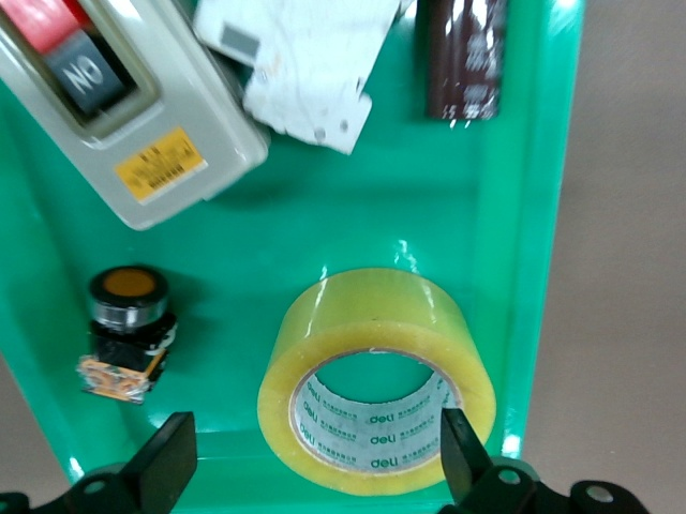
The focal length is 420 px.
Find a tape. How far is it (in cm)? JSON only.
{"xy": [354, 447], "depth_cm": 22.5}
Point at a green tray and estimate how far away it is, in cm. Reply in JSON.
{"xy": [467, 222], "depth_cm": 20.1}
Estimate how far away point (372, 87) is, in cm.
17.4
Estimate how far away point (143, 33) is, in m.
0.13
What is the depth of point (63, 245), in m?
0.21
